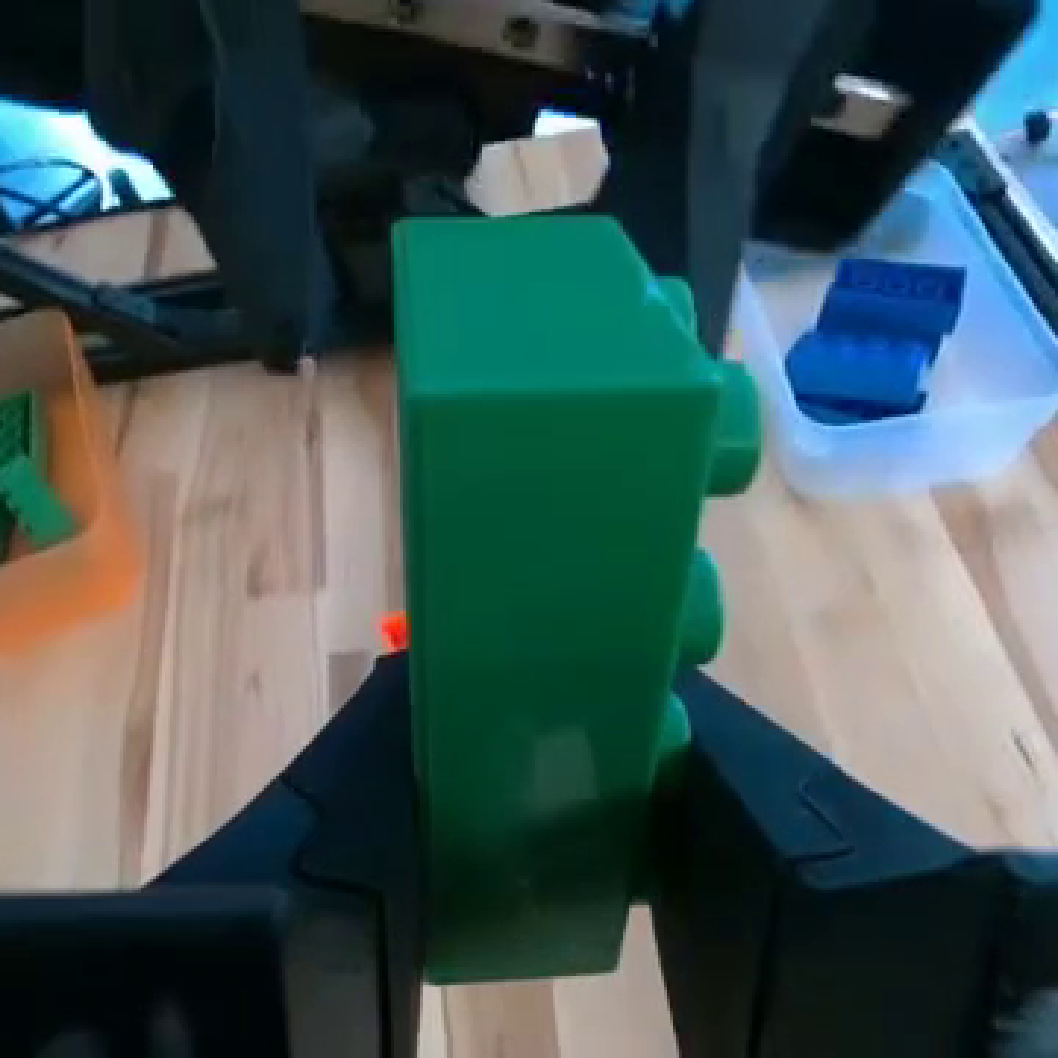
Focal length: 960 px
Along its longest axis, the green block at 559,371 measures 71 mm.
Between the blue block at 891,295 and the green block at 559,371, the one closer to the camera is the green block.
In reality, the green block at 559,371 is 20 mm wide.
